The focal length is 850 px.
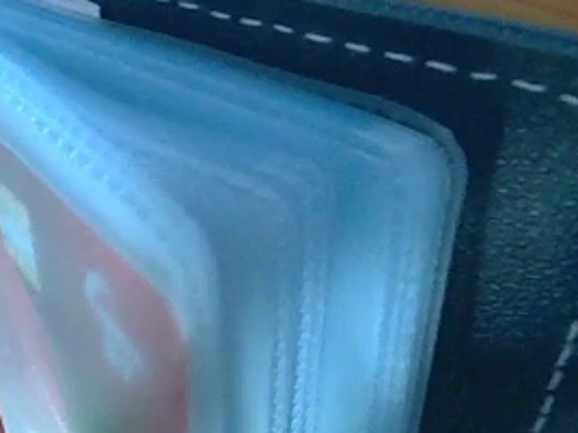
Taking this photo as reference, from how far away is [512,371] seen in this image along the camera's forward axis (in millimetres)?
71

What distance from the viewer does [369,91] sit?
2.54 inches

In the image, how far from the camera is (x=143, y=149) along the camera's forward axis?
0.07 meters

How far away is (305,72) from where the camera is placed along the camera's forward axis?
0.07 metres

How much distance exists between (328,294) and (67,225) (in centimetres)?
2.4

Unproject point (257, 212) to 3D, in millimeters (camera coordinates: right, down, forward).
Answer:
(-2, 0, 61)

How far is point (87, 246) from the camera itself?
0.07 m

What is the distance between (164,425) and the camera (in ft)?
0.24

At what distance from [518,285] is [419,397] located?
1.5 centimetres

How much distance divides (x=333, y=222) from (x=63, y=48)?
29 mm

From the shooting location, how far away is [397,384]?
2.86 inches

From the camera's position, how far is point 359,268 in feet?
0.21

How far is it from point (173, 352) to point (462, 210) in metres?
0.03

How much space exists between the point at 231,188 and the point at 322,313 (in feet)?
0.05

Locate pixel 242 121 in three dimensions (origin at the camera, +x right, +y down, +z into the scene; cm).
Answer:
(-0.4, -0.7, 6.4)

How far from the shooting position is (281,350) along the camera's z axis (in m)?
0.07

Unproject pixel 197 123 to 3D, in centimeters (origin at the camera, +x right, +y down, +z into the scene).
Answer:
(-0.7, -0.7, 6.6)
